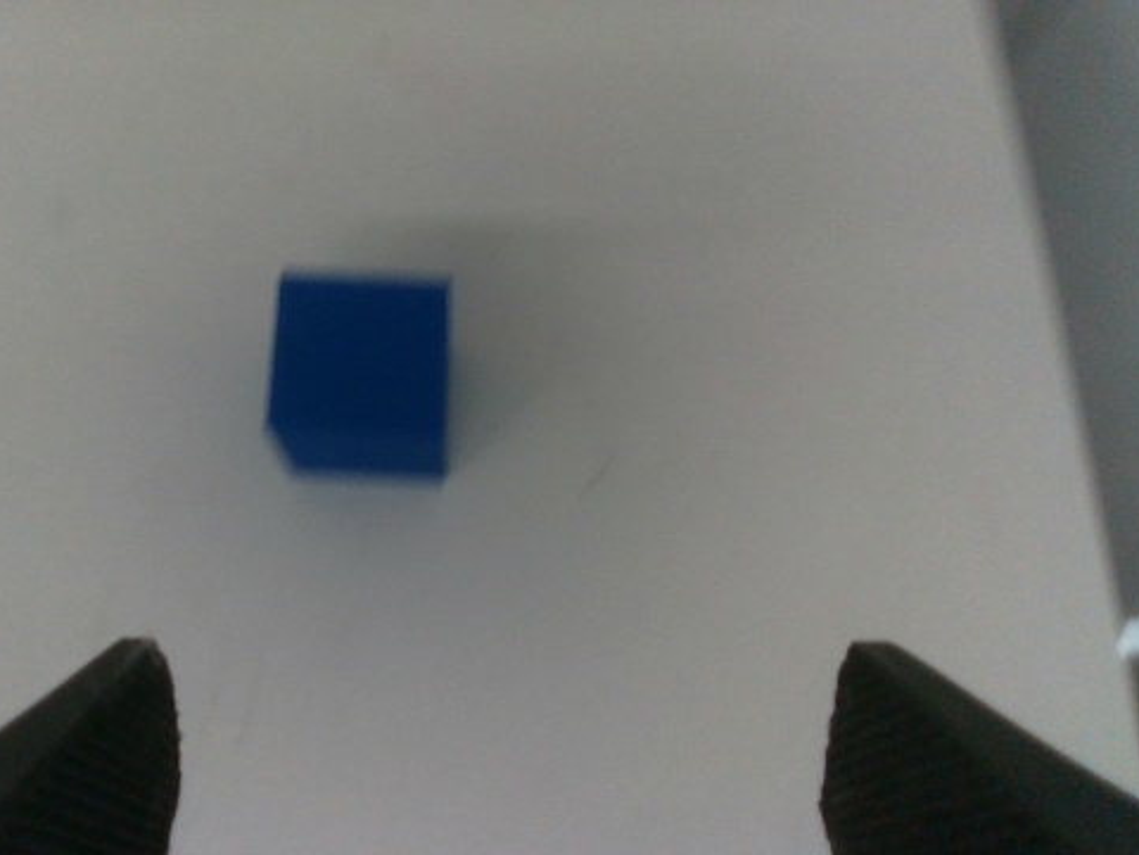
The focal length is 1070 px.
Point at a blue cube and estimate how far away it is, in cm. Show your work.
Position in the image: (361, 376)
Edges: (355, 473), (363, 276)
Span in the image = √((363 − 355)² + (473 − 276)²) = 197 px
Real span ≈ 6.0 cm
Distance = focal length × real span ÷ span in the image = 1070 × 6.0 ÷ 197 = 32.6 cm
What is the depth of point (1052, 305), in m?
0.360
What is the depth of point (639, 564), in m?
0.331
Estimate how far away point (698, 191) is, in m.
0.376
